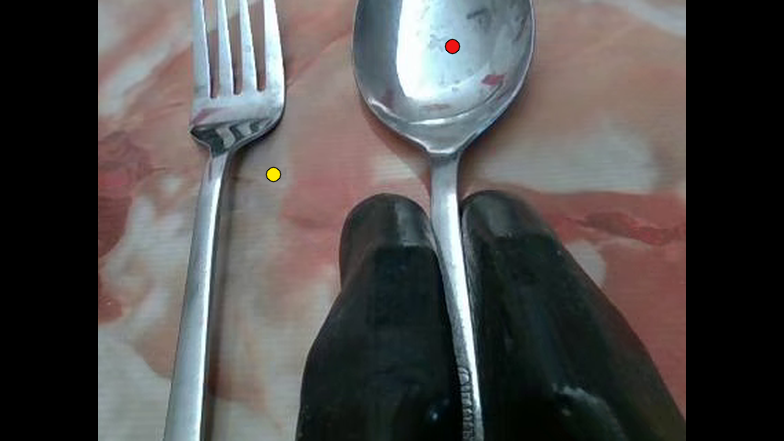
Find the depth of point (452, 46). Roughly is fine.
Around 5in
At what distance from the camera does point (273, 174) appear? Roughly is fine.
Around 5in
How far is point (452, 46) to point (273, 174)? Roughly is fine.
Around 2in
